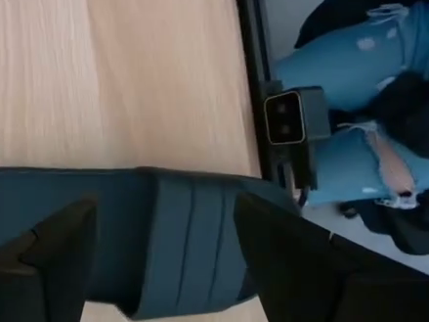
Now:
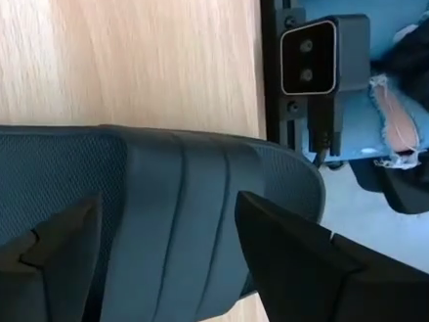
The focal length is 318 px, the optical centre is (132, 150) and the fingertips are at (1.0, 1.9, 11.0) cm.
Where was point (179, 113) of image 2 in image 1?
[191, 158]
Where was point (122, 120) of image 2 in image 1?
[152, 164]
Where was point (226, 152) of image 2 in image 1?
[223, 184]
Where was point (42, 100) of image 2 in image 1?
[92, 151]
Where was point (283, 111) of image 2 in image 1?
[273, 156]
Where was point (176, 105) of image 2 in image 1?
[189, 152]
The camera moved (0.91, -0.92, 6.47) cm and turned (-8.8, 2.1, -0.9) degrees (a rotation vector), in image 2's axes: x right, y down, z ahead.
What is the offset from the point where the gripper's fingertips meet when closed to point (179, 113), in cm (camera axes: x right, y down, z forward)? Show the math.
In image 1: (191, 158)
Lens distortion: small
With the camera's turn undone = (191, 158) rotated by (8.8, -2.1, 0.9) degrees = (180, 110)
Shift in y = 110 - 113 = -3 px, too small to triangulate
Depth by eye: about 17.4 cm
Right of the camera = (x - centre x) * depth / focal length = (179 - 132) * 17.4 / 318 = 2.6 cm
Down from the camera = (y - centre y) * depth / focal length = (113 - 150) * 17.4 / 318 = -2.0 cm
Offset = (right, down, depth) - fingertips = (2.6, -2.0, 17.4) - (1.0, 1.9, 11.0) = (1.6, -3.9, 6.4) cm
Between the fingers? no
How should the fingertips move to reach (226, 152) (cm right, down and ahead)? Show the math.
In image 1: (223, 184)
Lens distortion: small
With the camera's turn undone = (223, 184) rotated by (8.8, -2.1, 0.9) degrees = (210, 136)
Shift in x = 210 - 226 = -16 px
Pixels from centre = 210 - 132 = 78 px
Depth = (focal length * move right - pixels from centre * move ahead) / shift = (318 * 0.91 - 78 * 6.47) / (-16) = (289.38 - 504.66) / (-16) = -215.28 / (-16) = 13.5 cm
Right of the camera = (x - centre x) * depth / focal length = (226 - 132) * 13.5 / 318 = 4.0 cm
Down from the camera = (y - centre y) * depth / focal length = (152 - 150) * 13.5 / 318 = 0.1 cm
Offset = (right, down, depth) - fingertips = (4.0, 0.1, 13.5) - (1.0, 1.9, 11.0) = (3.0, -1.8, 2.5) cm
Between the fingers? no
